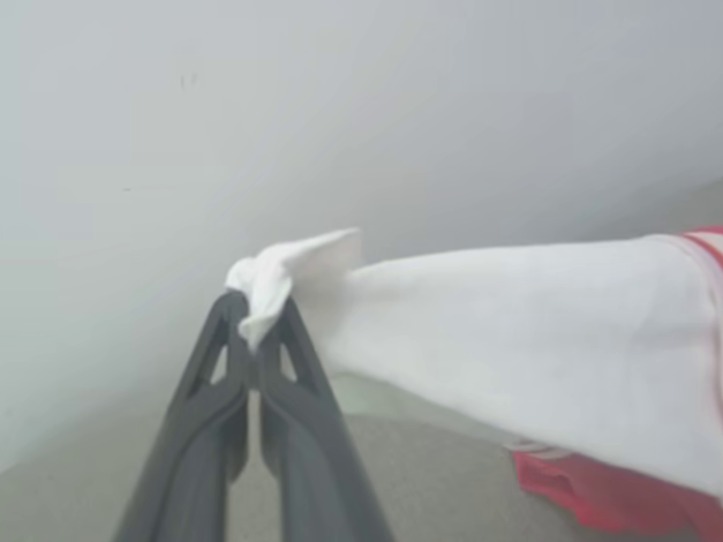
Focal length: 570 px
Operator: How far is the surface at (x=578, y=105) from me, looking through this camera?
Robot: Around 74.6 centimetres.
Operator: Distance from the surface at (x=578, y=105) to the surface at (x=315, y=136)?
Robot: Around 34.4 centimetres.
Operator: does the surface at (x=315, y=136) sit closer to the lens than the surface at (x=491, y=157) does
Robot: Yes.
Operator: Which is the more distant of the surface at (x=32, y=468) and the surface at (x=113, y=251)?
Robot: The surface at (x=113, y=251).
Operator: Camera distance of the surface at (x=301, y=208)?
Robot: Around 66.3 centimetres.
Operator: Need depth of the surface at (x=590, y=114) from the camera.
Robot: Around 76.1 centimetres.
